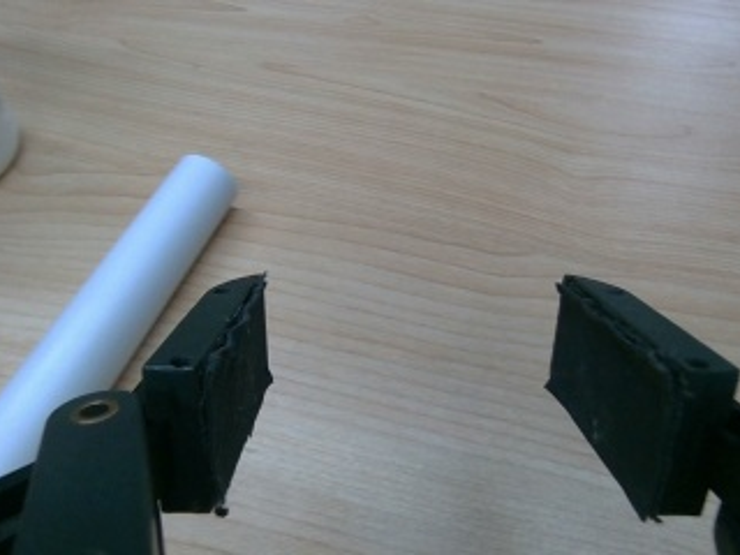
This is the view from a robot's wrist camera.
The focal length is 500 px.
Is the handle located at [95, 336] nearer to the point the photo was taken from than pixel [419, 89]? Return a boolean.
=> true
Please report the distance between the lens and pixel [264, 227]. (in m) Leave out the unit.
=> 0.199
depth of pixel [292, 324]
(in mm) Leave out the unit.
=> 173
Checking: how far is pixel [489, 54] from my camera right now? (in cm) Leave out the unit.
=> 26.6
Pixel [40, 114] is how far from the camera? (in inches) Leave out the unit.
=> 9.7
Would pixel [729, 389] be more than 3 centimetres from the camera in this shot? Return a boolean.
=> true
